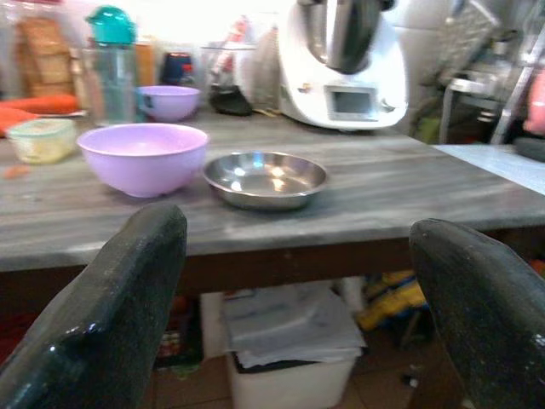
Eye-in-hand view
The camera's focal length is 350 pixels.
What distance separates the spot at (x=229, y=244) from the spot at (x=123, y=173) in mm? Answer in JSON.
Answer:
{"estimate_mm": 137}
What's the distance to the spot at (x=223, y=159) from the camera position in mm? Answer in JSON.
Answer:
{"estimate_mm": 451}
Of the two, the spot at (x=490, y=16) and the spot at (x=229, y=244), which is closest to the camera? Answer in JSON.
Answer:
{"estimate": "spot at (x=229, y=244)"}
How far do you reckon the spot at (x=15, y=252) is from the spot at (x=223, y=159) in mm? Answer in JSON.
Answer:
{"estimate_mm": 241}
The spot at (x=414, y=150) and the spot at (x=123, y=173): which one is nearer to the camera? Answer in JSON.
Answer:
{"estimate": "spot at (x=123, y=173)"}
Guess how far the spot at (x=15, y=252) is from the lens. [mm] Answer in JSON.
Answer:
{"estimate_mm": 296}
